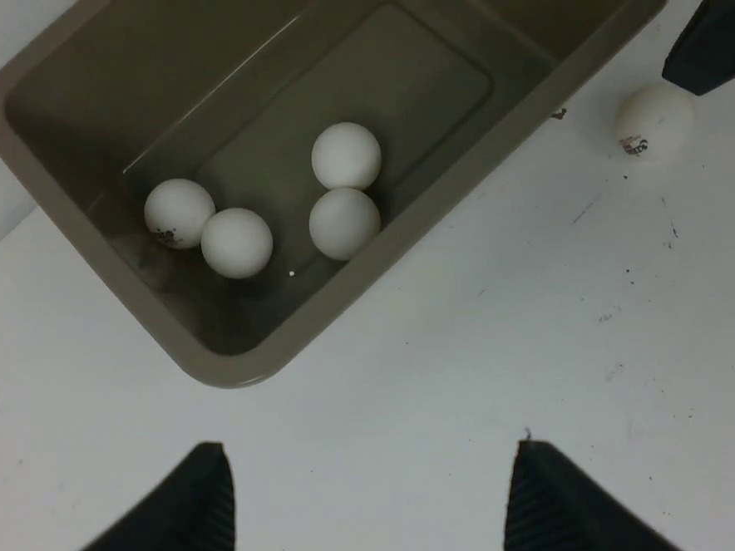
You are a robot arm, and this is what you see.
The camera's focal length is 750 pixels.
> 3 inches of clearance, enough for the plain ball at (236, 238)? Format: JSON
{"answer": true}
> Looking at the white table tennis ball at (347, 154), how wide is it (inches)? Format: JSON
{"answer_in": 1.5}
> how far between the white table tennis ball at (347, 154) and the plain ball at (236, 238)
[inches] Format: JSON
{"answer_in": 3.0}
> depth from camera for the white table tennis ball at (347, 154)
[inches] Format: JSON
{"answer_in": 16.3}
